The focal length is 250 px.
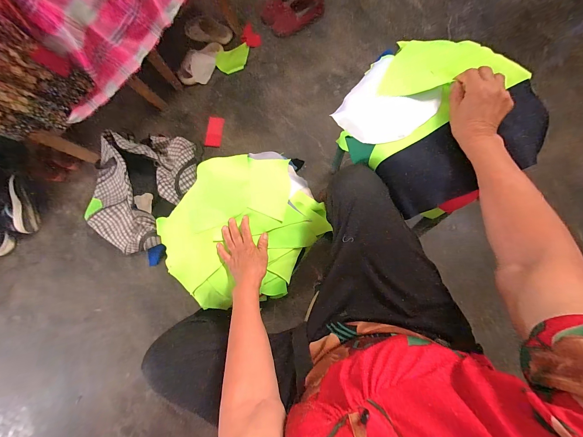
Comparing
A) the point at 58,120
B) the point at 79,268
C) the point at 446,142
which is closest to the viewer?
the point at 446,142

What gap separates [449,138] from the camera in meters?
0.44

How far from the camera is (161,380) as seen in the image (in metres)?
0.47

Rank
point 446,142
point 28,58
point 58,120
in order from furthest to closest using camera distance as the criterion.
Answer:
1. point 58,120
2. point 28,58
3. point 446,142

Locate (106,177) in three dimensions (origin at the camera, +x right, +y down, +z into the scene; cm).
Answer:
(-74.6, -16.5, 101.1)

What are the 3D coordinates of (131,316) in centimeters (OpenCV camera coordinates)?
(-61.2, 37.7, 95.8)

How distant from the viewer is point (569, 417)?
16.2 cm

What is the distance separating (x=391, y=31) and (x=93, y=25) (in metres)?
1.01

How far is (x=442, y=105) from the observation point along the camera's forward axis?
452 millimetres

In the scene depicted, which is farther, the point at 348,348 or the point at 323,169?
the point at 323,169

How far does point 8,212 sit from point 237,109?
0.98 meters

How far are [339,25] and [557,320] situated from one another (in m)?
1.19

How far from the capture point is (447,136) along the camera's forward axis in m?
0.44

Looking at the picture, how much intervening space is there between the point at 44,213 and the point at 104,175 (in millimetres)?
307

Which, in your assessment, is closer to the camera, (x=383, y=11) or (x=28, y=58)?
(x=28, y=58)

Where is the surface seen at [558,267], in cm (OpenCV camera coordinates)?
(31.2, 5.8, 29.2)

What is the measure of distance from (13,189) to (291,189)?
1.15m

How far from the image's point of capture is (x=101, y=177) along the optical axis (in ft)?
3.33

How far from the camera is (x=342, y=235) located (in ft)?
1.51

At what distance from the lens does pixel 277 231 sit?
1.841 ft

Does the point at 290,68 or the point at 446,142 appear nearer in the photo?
the point at 446,142

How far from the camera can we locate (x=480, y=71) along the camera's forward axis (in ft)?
1.33

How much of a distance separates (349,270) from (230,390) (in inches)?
10.29
